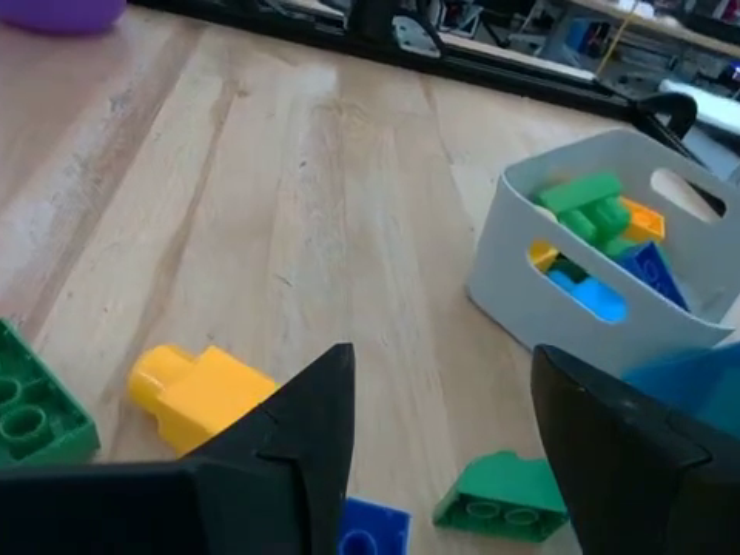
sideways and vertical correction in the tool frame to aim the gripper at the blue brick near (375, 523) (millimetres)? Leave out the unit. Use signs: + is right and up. (-20, -84)
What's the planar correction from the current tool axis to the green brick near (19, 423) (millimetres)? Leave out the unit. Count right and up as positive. (-140, -48)
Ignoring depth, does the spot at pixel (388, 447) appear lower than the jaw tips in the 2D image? yes
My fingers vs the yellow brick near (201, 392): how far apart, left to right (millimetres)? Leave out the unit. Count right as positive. -84
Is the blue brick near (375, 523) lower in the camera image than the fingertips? yes
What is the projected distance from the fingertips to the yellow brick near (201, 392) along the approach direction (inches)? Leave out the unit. 2.4
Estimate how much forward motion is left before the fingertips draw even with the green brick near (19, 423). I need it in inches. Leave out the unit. 1.7
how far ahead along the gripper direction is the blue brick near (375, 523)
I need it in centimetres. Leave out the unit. 3.7
